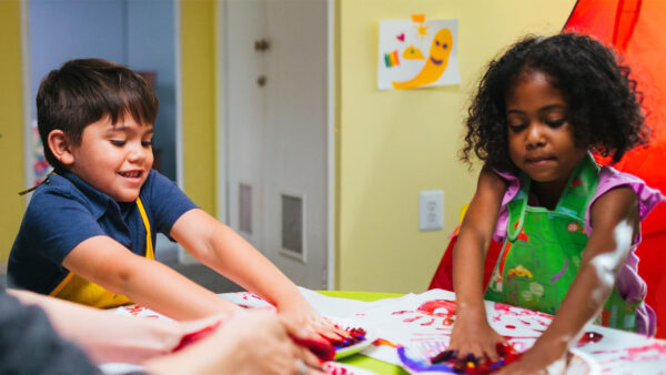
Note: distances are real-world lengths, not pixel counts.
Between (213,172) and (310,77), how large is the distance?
43.1 inches

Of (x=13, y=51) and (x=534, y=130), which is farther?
(x=13, y=51)

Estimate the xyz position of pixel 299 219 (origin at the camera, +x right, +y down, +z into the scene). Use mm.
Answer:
(-119, 112, 2244)

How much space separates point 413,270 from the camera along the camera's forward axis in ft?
5.85

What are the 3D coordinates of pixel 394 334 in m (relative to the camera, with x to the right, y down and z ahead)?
(0.07, 0.16, 0.69)

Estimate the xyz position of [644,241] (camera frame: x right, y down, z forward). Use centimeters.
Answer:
(48, 8, 98)

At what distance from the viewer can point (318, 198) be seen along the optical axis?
206cm

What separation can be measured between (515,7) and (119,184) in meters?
1.33

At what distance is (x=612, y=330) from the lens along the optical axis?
67 cm

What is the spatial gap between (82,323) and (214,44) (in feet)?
8.34

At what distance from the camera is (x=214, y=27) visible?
293cm

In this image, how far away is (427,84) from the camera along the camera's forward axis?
1739mm

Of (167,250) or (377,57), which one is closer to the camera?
(377,57)

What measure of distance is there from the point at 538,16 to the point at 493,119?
110cm

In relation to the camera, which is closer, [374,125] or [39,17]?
[374,125]

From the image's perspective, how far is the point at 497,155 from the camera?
0.82 m

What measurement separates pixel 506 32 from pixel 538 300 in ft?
3.71

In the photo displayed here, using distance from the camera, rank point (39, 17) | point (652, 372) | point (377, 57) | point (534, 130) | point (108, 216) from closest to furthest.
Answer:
point (652, 372) → point (534, 130) → point (108, 216) → point (377, 57) → point (39, 17)

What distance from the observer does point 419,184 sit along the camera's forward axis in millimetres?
1772

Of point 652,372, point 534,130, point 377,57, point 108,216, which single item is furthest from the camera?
point 377,57

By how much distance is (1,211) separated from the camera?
8.12 feet

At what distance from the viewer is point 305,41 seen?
2098mm

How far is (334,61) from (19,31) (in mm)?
1508
